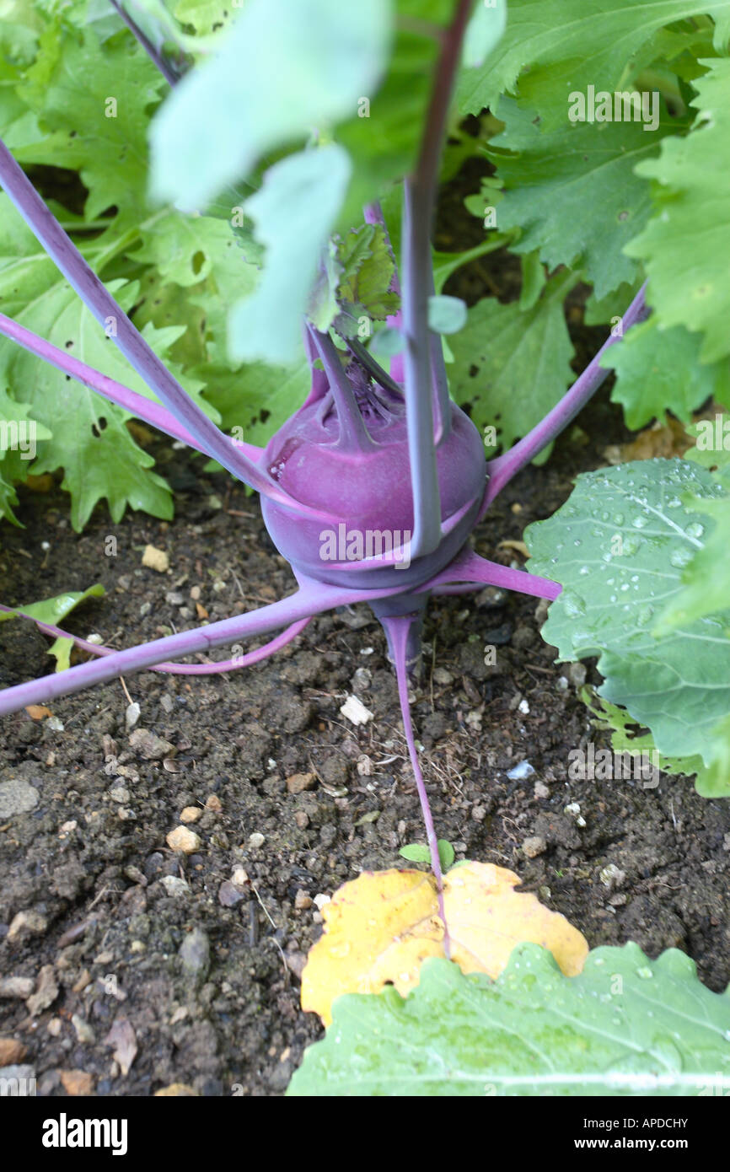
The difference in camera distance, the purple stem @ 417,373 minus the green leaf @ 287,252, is 93 millimetres.
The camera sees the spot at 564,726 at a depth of 591 millimetres.
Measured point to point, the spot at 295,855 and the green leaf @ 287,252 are 295 millimetres apart.
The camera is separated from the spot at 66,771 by 555 millimetres.
